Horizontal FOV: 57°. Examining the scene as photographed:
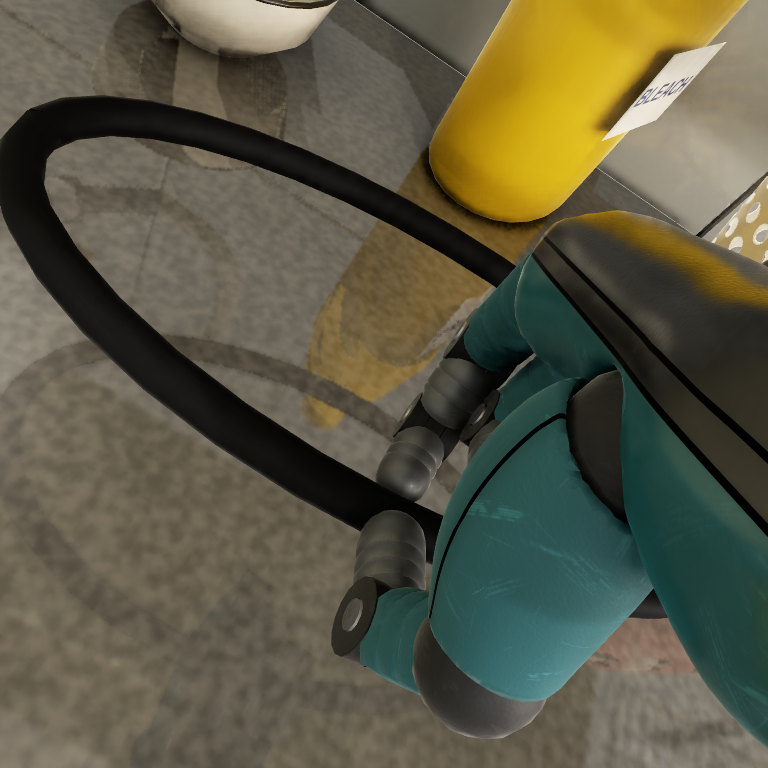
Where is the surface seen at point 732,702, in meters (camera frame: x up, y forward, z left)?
(-0.030, 0.067, -0.033)

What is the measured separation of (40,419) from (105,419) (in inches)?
0.79

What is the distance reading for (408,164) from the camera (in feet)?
1.305

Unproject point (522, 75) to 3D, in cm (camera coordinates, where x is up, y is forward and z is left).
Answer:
(14.6, 33.2, -6.6)

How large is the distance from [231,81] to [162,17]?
0.168ft

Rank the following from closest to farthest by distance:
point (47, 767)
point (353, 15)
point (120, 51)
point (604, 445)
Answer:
point (604, 445) → point (47, 767) → point (120, 51) → point (353, 15)

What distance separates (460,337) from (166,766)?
0.471 feet

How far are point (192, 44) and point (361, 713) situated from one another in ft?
1.093

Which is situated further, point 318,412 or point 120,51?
point 120,51

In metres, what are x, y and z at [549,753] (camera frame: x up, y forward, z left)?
(-0.130, 0.246, -0.058)

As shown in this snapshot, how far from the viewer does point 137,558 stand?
220mm

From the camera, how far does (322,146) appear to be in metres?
0.372

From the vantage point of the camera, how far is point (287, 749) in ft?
0.688

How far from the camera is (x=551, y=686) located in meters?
0.102

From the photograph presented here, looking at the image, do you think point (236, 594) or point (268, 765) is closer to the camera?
point (268, 765)

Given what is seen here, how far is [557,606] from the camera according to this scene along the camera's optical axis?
0.091 meters

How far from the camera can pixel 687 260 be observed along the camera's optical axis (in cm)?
9.5

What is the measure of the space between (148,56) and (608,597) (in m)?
0.353

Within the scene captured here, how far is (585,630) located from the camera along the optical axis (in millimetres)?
93

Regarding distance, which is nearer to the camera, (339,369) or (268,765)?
(268,765)

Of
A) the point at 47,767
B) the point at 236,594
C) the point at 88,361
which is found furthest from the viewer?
the point at 88,361

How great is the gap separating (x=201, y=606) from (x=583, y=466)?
6.60 inches

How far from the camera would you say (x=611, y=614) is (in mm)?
92
